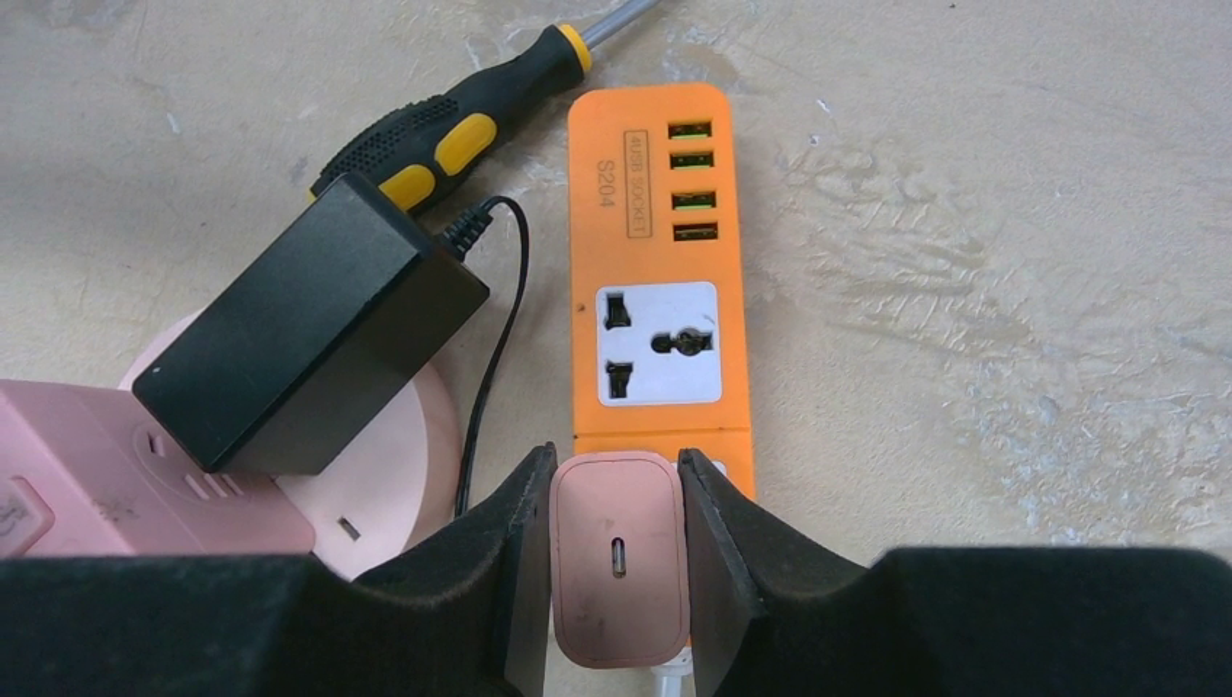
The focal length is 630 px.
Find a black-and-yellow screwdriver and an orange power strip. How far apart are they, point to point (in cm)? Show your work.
Black-and-yellow screwdriver: pixel (417, 151), depth ~ 19.1 cm
Orange power strip: pixel (660, 355), depth ~ 17.4 cm
Offset across the image ~ 9.5 cm
Depth offset = 19.1 - 17.4 = 1.7 cm
Straight-line distance = sqrt(offset across the image**2 + depth offset**2) = sqrt(9.5**2 + 1.7**2) = 9.7 cm
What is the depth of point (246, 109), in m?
0.228
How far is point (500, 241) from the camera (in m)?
0.215
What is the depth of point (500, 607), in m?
0.080
